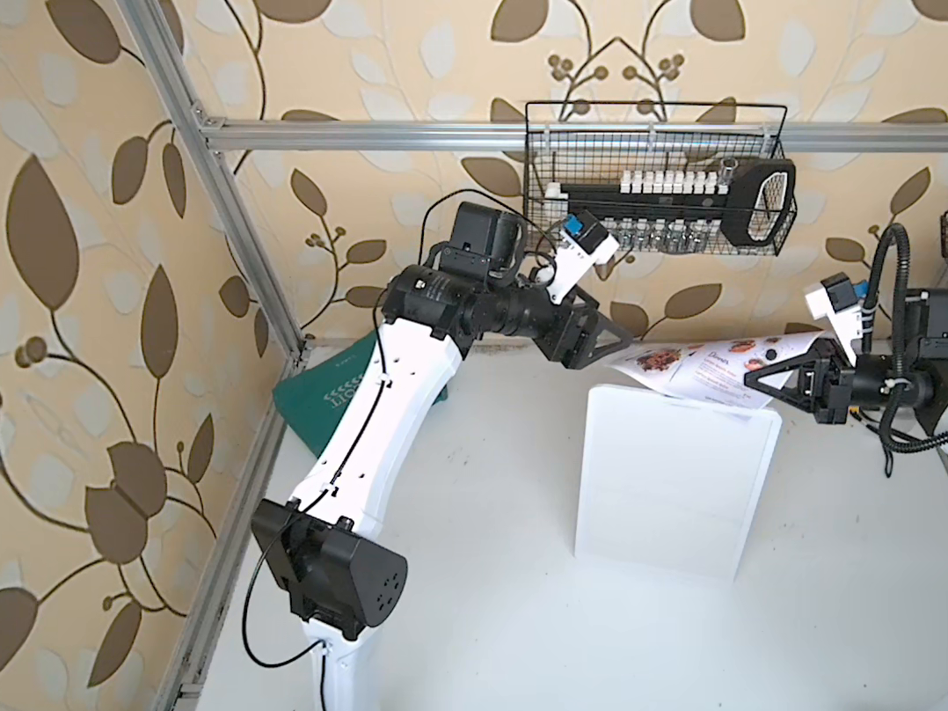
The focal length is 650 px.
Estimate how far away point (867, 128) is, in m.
0.924
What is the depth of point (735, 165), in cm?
81.2
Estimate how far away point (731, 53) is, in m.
0.861
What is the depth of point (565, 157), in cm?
94.6
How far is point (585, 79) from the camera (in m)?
0.888
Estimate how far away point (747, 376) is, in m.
0.720
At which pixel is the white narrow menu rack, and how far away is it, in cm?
(640, 457), 78.1 cm
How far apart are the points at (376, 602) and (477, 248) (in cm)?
32.4
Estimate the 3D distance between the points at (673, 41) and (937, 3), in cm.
32.8
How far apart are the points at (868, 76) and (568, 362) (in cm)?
61.0
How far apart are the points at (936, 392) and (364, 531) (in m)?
0.517
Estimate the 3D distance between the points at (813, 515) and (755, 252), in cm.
41.2
